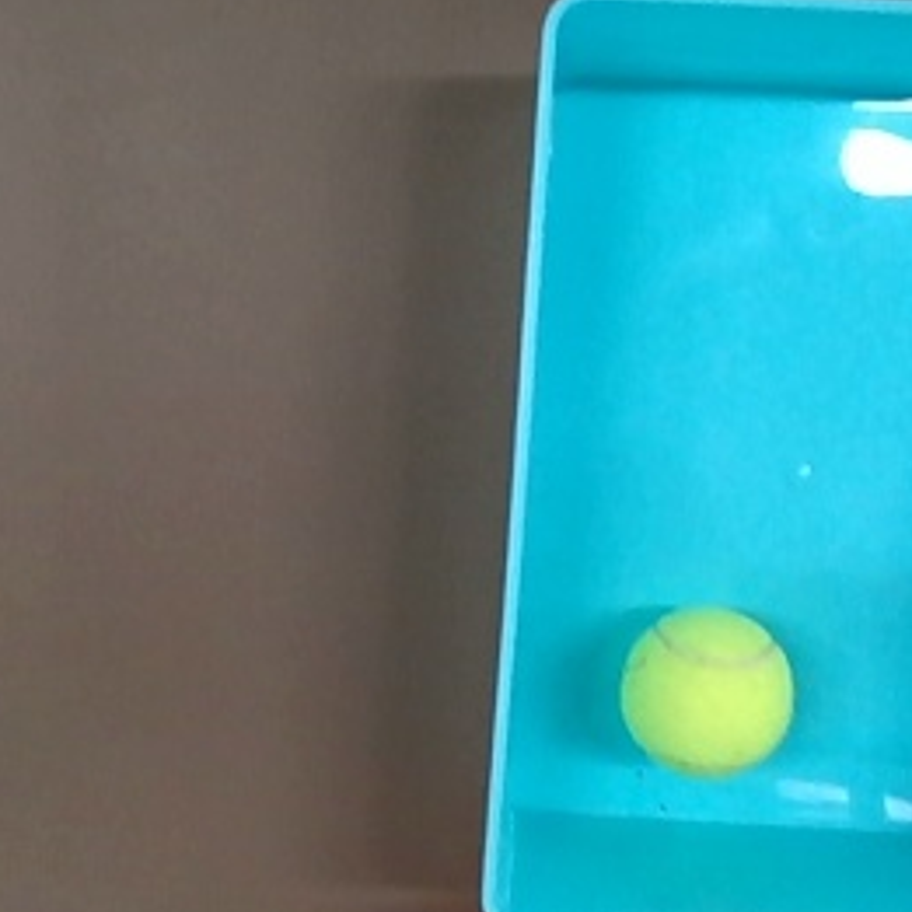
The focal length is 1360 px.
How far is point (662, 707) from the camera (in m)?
0.510
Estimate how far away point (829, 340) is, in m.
0.528
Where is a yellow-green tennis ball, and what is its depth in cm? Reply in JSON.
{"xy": [704, 676], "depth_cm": 50.3}
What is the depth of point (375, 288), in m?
0.533
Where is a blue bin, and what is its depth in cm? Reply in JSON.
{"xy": [906, 284], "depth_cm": 52.2}
